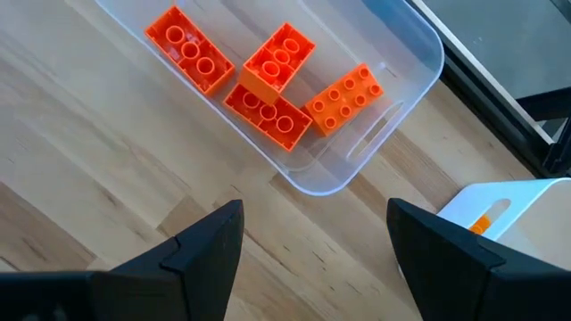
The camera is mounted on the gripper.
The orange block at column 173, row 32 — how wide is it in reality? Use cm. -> around 3.1 cm
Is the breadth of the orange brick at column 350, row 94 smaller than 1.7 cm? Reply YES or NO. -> NO
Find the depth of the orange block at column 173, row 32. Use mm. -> around 221 mm
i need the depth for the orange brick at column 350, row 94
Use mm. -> around 246 mm
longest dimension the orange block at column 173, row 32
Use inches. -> around 2.7 in
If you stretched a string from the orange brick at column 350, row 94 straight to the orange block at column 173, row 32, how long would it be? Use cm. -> around 14.9 cm
